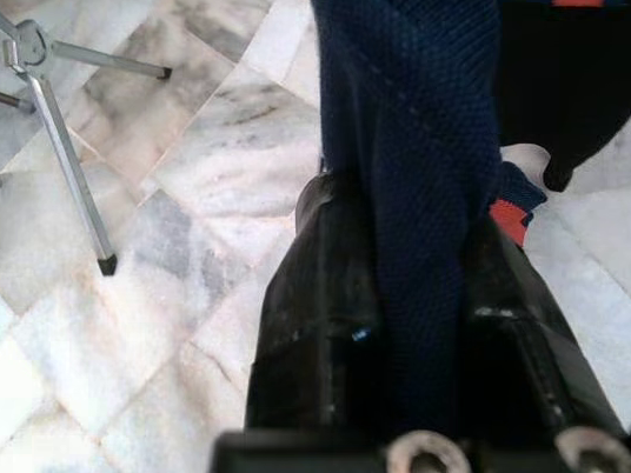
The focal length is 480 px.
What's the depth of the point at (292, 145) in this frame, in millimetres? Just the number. 922
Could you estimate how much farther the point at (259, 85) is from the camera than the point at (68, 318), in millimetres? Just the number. 140
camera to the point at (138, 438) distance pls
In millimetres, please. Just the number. 753
